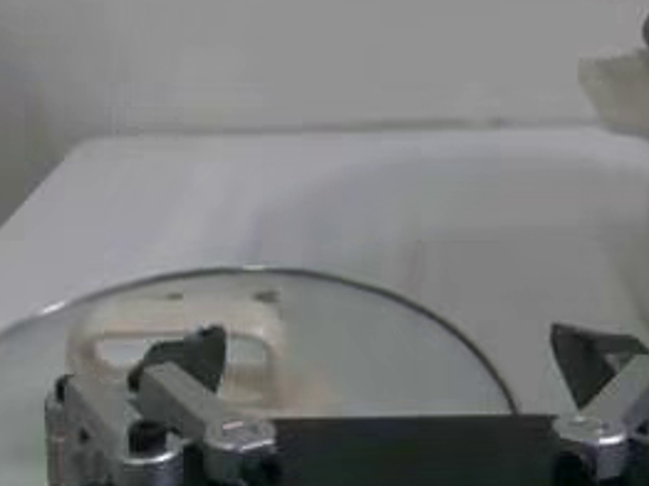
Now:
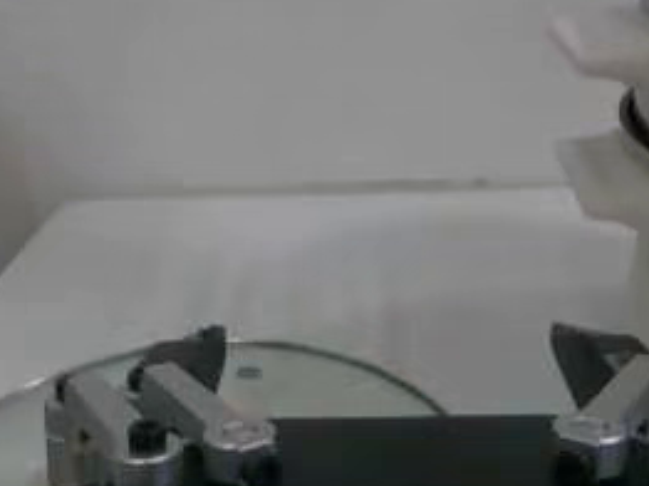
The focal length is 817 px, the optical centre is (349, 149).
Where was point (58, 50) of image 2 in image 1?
out of view
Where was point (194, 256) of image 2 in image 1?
[211, 190]
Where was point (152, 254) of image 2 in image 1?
[169, 188]
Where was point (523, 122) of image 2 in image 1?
[543, 59]
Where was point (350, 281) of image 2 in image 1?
[367, 213]
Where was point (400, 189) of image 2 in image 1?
[417, 127]
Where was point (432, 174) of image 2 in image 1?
[449, 113]
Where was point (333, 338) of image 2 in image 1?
[350, 267]
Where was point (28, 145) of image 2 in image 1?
[44, 82]
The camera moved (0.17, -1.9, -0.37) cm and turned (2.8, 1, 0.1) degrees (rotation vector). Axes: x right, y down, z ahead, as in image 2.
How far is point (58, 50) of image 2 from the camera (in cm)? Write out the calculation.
Same point in image 1: out of view, so can't triangulate
Depth ≈ 66.4 cm
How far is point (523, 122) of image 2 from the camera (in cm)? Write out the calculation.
Same point in image 1: (543, 59)
Lens distortion: small
With the camera's turn undone = (543, 59) rotated by (-2.8, -1, -0.1) degrees = (527, 99)
Parallax in y = 99 - 122 = -23 px
Pixels from centre = 99 - 149 = -50 px
Depth = (focal length × move down - pixels from centre × move ahead) / parallax = (817 × (-1.9) - (-50) × (-0.37)) / (-23) = (-1552.3 - 18.5) / (-23) = -1570.8 / (-23) = 68.3 cm
